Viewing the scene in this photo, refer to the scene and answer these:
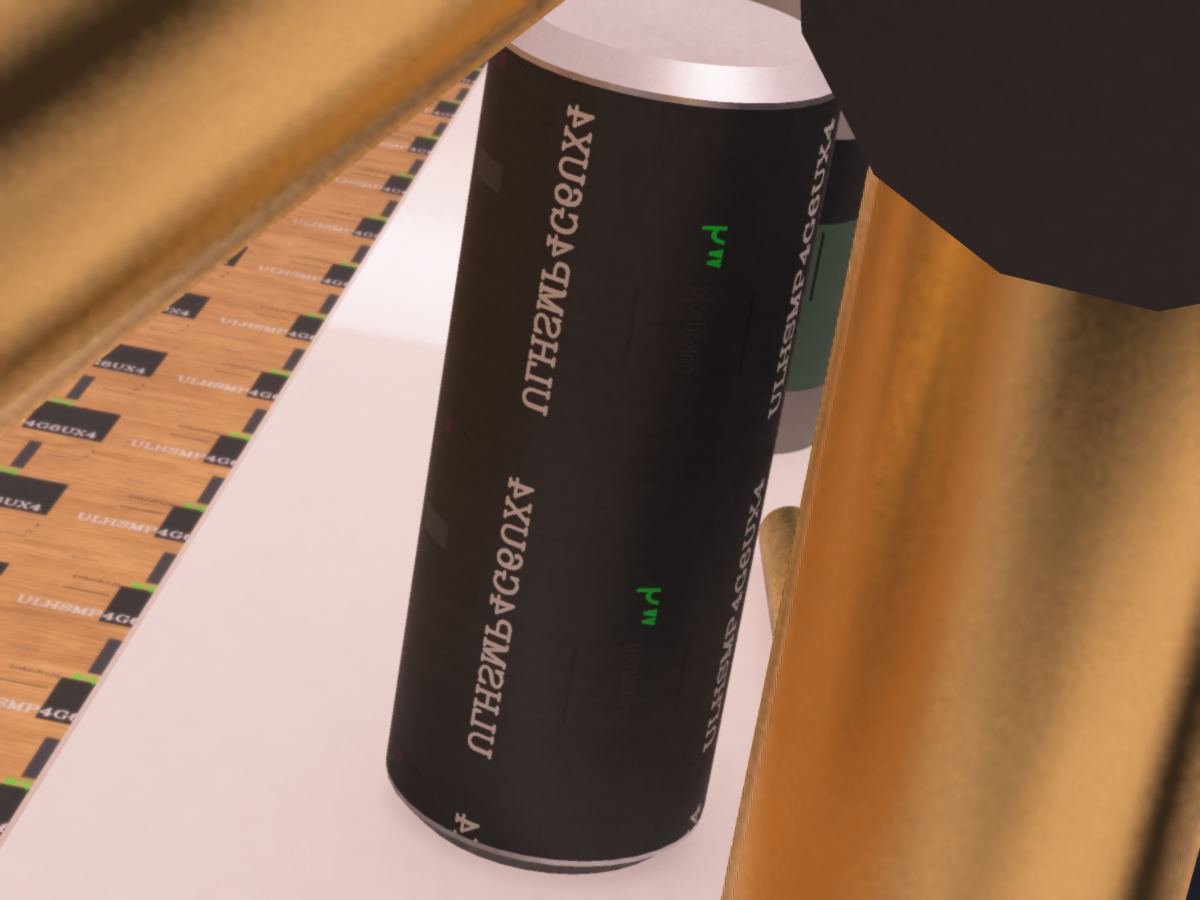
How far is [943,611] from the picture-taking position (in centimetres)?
24.5

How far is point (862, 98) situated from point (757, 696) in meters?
0.319

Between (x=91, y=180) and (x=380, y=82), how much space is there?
0.066 ft

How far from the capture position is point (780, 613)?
0.884ft

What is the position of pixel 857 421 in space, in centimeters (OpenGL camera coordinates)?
(2.2, 0.2, -25.0)

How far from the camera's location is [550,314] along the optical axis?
0.427 m

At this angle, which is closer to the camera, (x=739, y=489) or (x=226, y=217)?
(x=226, y=217)

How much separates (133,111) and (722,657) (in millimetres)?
283

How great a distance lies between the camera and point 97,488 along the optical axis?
273.8cm

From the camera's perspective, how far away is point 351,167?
3728mm

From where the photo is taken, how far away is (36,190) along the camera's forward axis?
0.624 ft

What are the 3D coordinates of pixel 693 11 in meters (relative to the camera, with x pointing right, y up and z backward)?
(0.014, 0.066, -0.440)

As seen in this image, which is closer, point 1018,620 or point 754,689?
point 1018,620

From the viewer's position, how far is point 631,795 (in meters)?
0.458

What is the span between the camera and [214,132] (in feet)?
0.626

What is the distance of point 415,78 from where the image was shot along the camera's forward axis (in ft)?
0.644

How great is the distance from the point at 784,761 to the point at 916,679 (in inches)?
0.77

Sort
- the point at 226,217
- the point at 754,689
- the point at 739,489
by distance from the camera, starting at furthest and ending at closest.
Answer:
the point at 754,689 > the point at 739,489 > the point at 226,217

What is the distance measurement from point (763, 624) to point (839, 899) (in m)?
0.302

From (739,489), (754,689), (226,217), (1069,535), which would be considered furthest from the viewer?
(754,689)

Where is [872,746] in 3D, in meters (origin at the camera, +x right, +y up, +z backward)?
(0.024, -0.026, -0.253)

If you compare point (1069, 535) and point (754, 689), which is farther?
point (754, 689)
